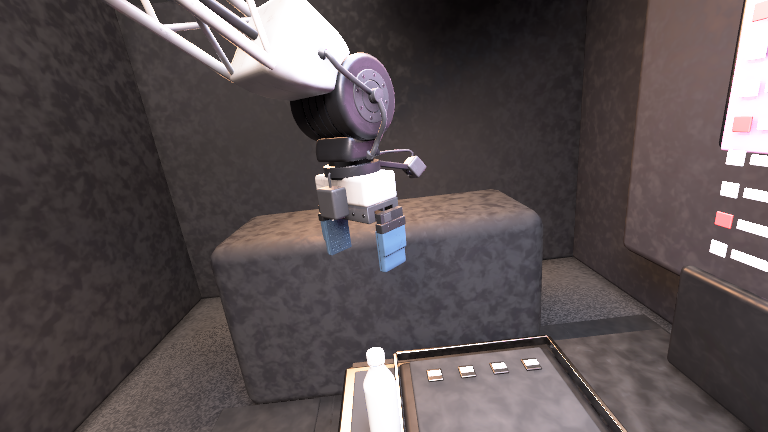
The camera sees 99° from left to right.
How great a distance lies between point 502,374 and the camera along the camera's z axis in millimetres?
749

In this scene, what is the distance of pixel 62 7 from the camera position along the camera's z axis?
1463 millimetres

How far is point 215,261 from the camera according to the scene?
3.740ft

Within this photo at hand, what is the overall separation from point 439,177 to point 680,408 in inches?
61.91

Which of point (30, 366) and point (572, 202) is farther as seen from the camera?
point (572, 202)

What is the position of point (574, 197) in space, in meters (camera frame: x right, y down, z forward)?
(1.243, -0.121, 2.144)

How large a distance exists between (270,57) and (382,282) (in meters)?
0.97

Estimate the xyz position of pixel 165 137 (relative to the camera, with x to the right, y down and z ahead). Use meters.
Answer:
(-1.308, -0.470, 1.967)

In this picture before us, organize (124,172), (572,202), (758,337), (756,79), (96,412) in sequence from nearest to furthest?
(756,79), (758,337), (96,412), (124,172), (572,202)

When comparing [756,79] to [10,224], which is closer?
[756,79]

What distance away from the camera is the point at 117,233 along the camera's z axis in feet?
5.32

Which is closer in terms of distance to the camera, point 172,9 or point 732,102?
point 732,102

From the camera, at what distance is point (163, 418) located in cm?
133.6

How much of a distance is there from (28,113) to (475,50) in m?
2.07

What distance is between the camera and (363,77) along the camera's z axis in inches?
13.49

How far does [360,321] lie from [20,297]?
121.1cm

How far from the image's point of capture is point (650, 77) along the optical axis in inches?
42.98

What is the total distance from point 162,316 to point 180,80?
1350 millimetres

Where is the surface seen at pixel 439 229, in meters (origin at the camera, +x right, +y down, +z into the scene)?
(0.192, 0.047, 1.135)

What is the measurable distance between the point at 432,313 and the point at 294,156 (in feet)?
4.29

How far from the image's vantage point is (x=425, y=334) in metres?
1.24

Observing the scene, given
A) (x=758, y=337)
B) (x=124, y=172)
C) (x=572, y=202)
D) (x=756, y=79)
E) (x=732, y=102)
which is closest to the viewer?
(x=756, y=79)

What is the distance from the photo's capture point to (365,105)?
349 millimetres
